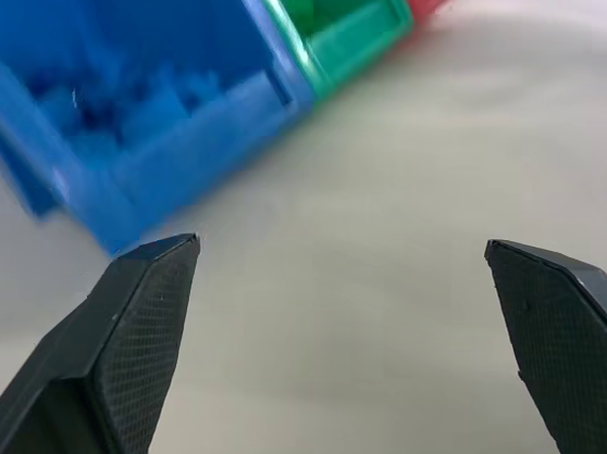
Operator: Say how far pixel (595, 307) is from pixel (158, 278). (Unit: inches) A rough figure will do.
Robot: About 3 in
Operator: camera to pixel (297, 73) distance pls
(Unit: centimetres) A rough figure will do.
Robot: About 20 cm
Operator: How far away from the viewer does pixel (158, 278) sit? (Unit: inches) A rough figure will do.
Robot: About 3 in
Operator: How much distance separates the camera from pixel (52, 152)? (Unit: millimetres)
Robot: About 135 mm
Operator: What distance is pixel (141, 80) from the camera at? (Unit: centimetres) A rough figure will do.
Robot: About 23 cm
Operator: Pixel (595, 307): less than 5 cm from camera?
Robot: No
